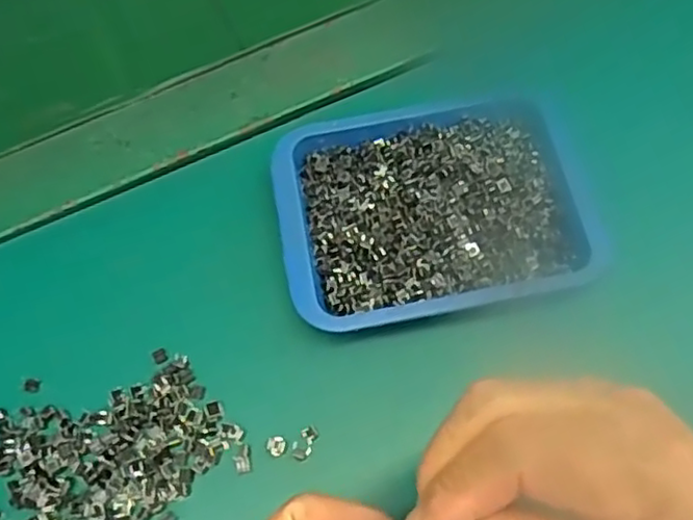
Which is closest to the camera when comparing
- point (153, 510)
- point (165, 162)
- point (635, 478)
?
point (635, 478)

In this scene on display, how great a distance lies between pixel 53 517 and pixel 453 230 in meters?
0.23

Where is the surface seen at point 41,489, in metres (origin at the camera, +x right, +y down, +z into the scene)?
(-0.143, 0.107, 0.322)

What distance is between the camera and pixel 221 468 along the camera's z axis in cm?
32.3

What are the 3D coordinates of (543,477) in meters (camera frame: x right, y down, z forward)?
(0.052, 0.057, 0.182)

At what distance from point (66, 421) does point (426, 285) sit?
0.19 m

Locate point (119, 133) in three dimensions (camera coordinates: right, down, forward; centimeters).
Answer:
(-13.1, -7.3, 39.8)

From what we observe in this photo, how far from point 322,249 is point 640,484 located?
0.669 ft

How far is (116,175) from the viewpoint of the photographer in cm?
38.9

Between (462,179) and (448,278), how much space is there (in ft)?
0.18

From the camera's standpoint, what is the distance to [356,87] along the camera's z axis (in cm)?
40.6

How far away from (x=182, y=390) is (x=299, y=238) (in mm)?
94

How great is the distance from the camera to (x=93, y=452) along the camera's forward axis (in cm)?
32.7

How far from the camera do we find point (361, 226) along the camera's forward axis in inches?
13.79

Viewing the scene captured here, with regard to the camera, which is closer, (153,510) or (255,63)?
(153,510)

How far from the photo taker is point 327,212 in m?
0.36

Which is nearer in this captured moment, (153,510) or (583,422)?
(583,422)

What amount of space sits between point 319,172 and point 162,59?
14.4 cm

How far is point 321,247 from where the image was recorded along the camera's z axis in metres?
0.35

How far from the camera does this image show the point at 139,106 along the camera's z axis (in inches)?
15.82

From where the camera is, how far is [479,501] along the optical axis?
0.612 ft

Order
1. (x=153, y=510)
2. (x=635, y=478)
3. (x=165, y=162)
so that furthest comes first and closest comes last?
(x=165, y=162), (x=153, y=510), (x=635, y=478)

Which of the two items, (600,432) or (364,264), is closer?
(600,432)
